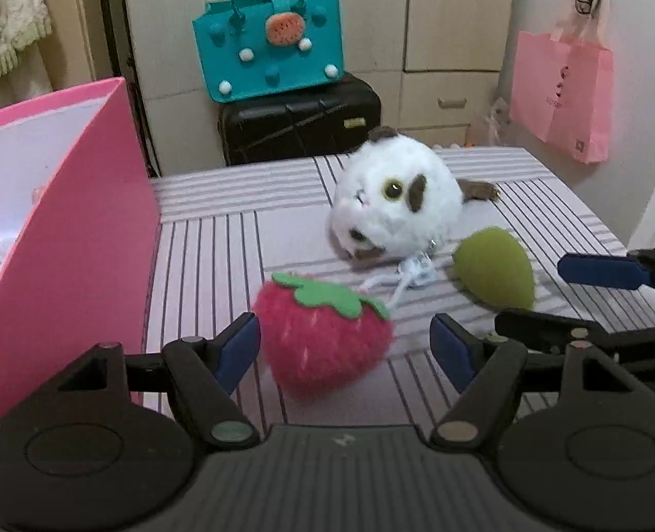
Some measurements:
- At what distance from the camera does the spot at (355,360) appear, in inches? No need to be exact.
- 6 inches.
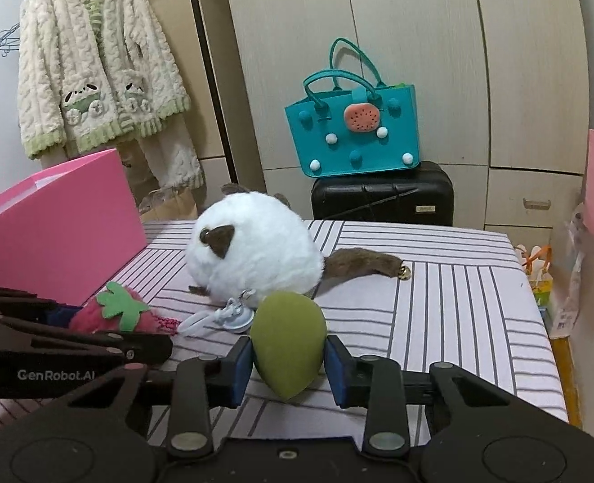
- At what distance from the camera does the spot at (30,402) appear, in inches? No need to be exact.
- 6 inches.
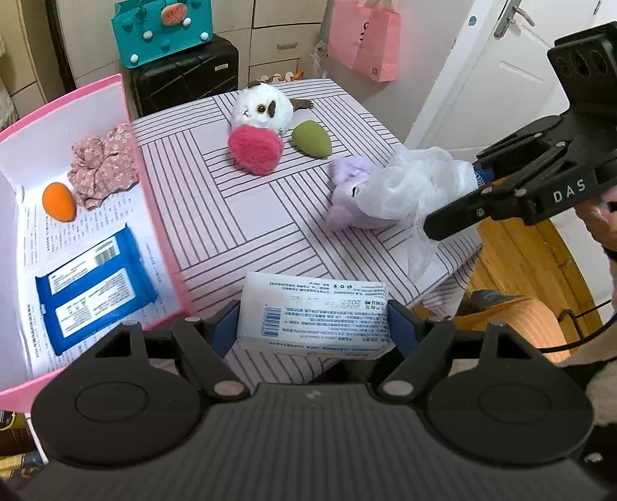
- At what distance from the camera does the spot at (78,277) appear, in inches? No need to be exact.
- 8 inches.
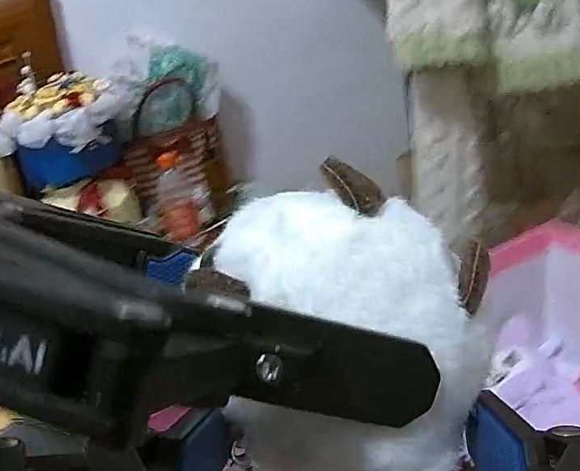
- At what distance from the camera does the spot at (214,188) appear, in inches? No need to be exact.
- 46 inches.
